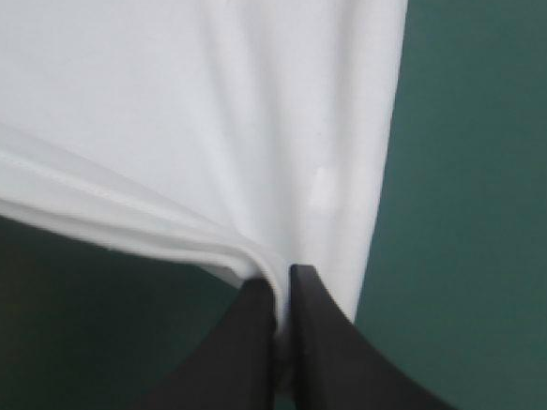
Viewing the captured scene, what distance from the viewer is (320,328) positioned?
0.09 meters

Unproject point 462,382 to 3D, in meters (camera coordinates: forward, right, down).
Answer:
(0.271, 0.107, 0.100)

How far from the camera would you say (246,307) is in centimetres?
9.7

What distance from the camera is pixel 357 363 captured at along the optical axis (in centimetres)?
7.8

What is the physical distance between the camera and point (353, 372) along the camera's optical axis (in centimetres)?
7.4

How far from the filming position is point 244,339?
85mm

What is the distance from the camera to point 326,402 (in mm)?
66

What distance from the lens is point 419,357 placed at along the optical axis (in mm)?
276

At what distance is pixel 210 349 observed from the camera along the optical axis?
0.270 ft

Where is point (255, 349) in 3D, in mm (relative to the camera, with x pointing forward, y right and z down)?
(82, -3, 25)

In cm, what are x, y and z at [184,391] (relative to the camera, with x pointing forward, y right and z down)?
(6.9, -1.3, 2.7)

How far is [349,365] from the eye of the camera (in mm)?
76
